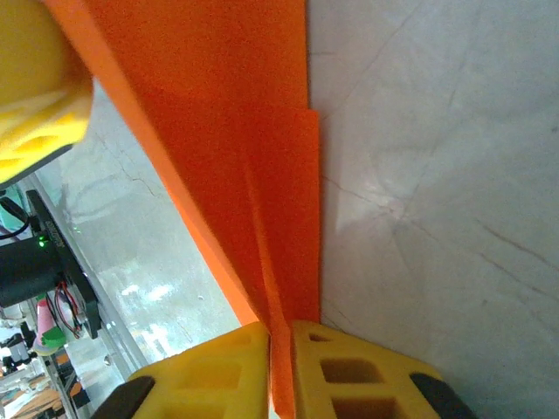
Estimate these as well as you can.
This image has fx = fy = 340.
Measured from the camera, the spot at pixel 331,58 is 6 centimeters away.
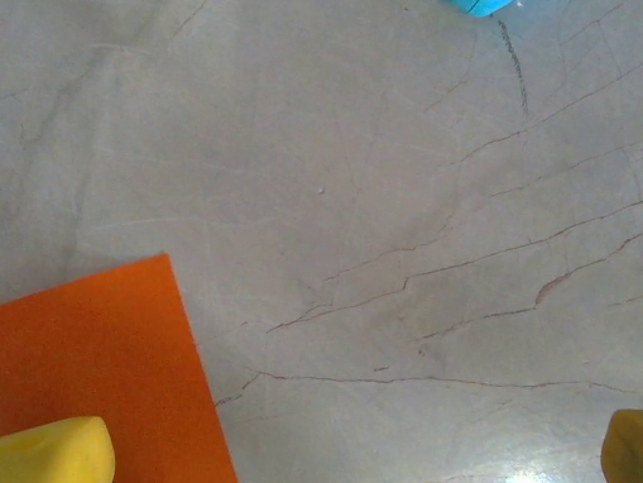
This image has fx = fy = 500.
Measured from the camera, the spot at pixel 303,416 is 16 centimeters away.
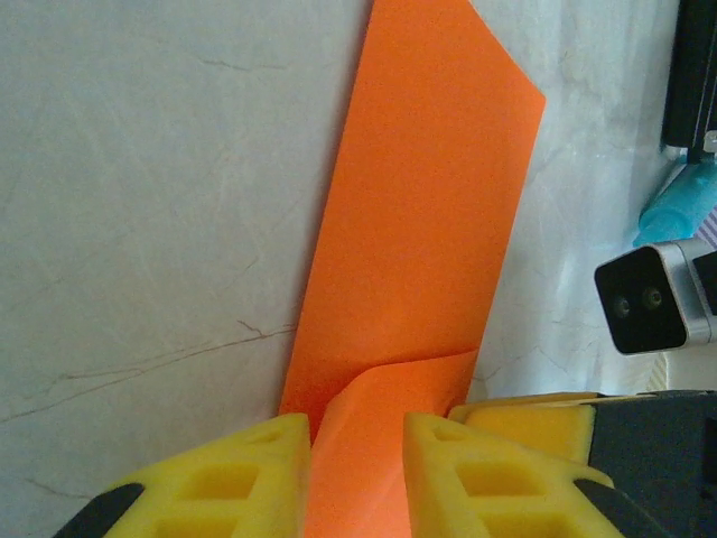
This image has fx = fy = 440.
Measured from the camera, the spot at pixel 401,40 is 10 centimeters away.
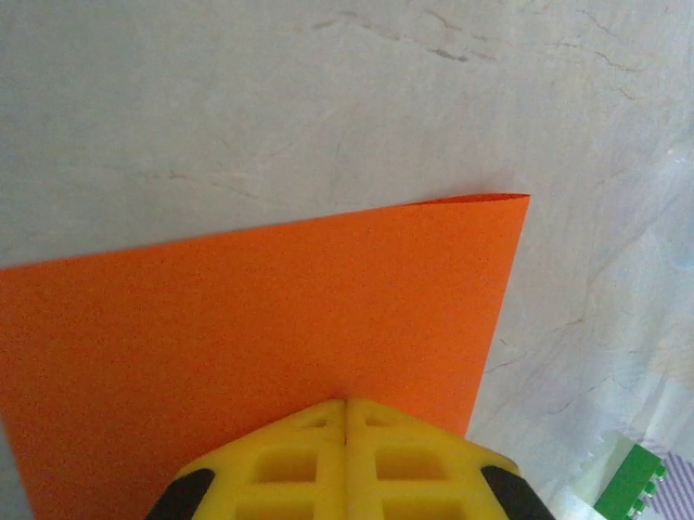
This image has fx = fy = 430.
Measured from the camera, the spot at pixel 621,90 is 11 centimeters away.
